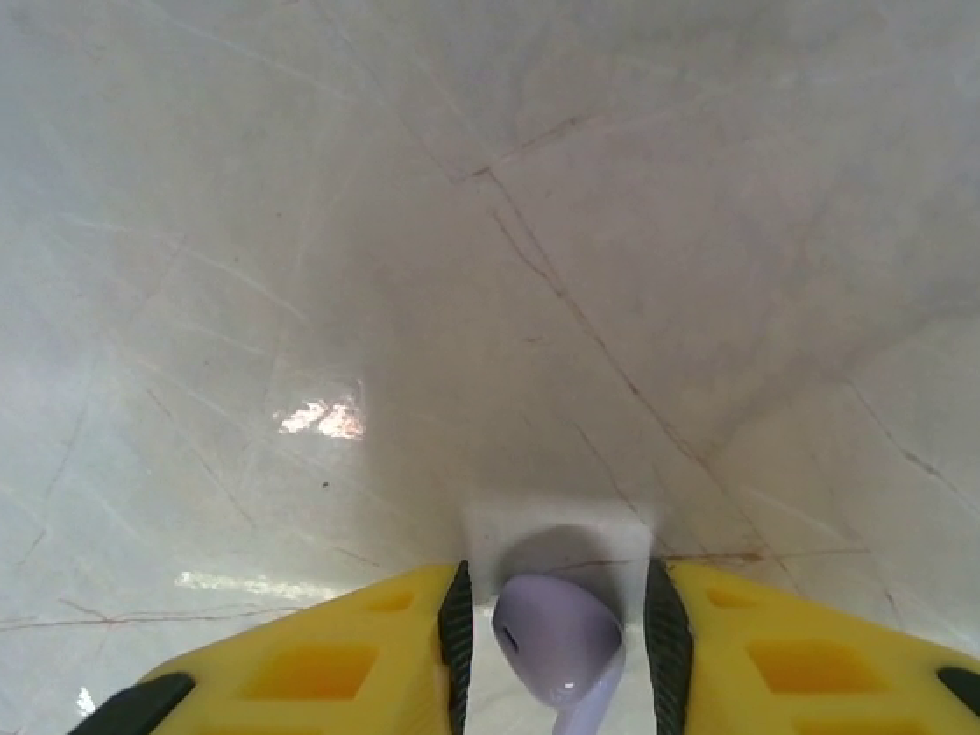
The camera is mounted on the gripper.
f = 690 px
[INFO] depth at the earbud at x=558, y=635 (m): 0.086
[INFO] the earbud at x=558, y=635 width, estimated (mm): 15
